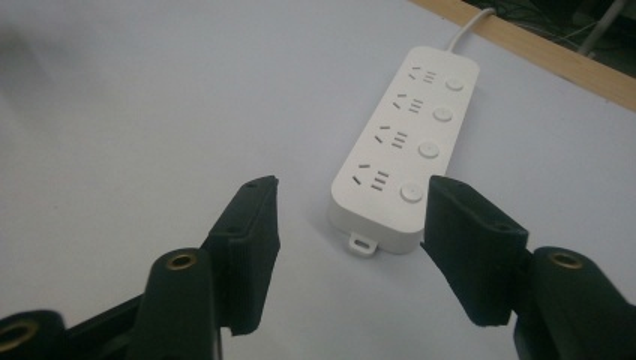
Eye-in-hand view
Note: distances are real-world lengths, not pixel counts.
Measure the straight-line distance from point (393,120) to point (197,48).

23.9 centimetres

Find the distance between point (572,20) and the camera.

147.1 centimetres

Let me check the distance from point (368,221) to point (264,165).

10.3 centimetres

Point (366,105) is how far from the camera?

30.9 centimetres

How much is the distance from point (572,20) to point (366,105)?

173.5 centimetres

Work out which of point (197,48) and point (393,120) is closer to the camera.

Point (393,120)

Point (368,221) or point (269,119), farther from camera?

Point (269,119)

